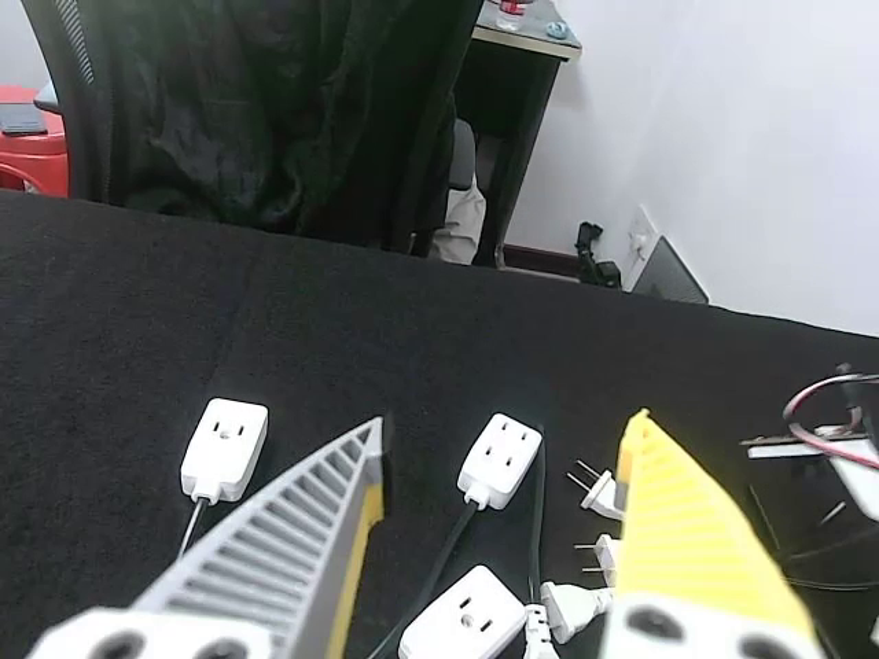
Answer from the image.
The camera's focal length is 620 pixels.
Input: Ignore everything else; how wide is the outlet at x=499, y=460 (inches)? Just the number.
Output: 1.2
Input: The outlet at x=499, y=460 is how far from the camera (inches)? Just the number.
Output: 12.6
